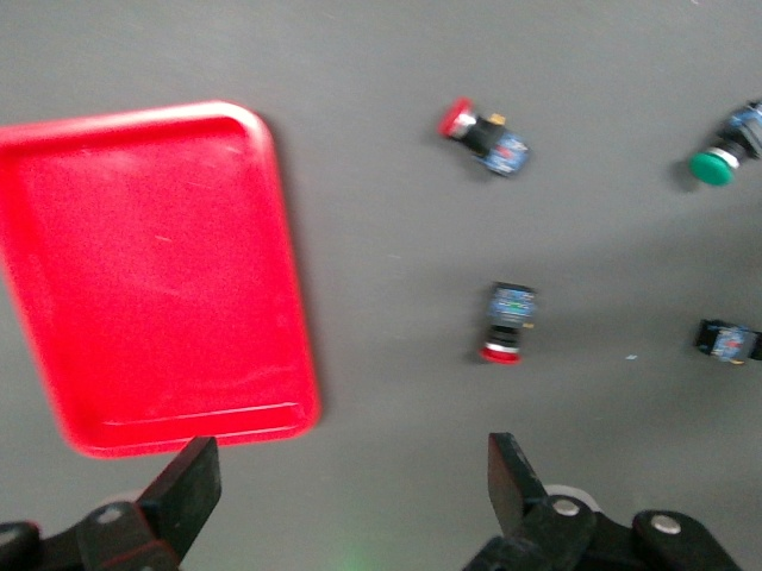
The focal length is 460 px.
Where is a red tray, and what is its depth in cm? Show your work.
Location: (149, 274)
Edges: (15, 298), (295, 264)
Span in the image = sqrt((295 - 15)^2 + (298 - 264)^2) = 282 px
Physical span: about 26.9 cm
Depth = focal length * physical span / span in the image = 460 * 26.9 / 282 = 43.9 cm
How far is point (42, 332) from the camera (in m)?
0.450
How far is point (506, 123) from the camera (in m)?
0.427
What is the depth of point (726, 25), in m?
0.409
